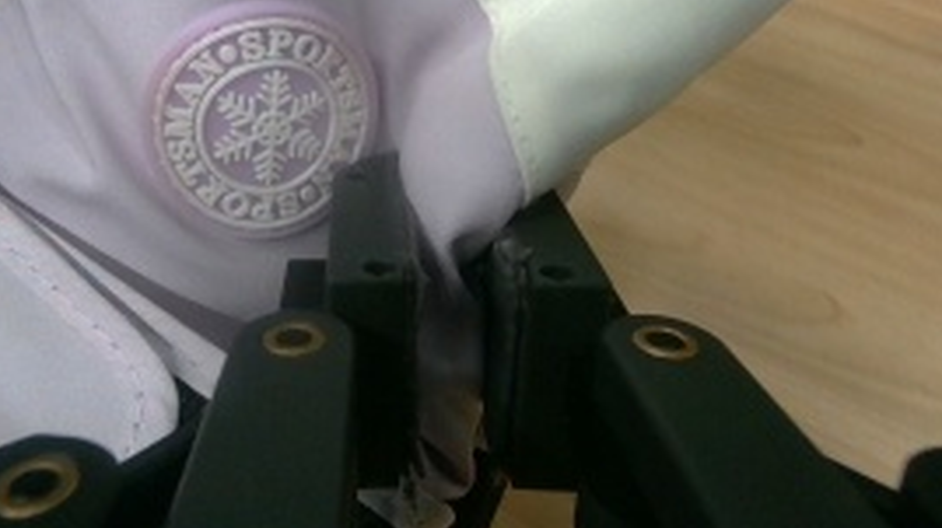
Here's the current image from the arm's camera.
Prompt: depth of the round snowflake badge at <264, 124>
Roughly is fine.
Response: 3 in.

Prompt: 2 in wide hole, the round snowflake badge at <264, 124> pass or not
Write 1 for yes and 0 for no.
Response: 1

